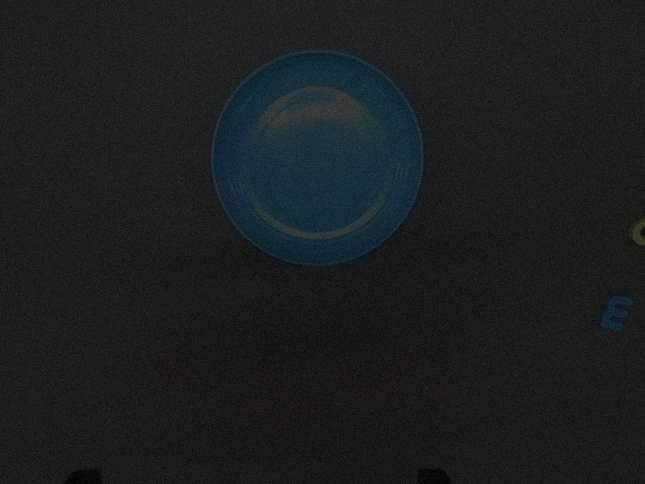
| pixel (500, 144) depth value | 52.6cm |
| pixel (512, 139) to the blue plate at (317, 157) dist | 18.6cm |
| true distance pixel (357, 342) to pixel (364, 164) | 18.4cm |
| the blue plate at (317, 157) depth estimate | 52.0cm |
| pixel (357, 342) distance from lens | 56.1cm |
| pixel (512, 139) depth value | 52.6cm |
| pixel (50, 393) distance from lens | 56.5cm |
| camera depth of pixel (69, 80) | 50.5cm |
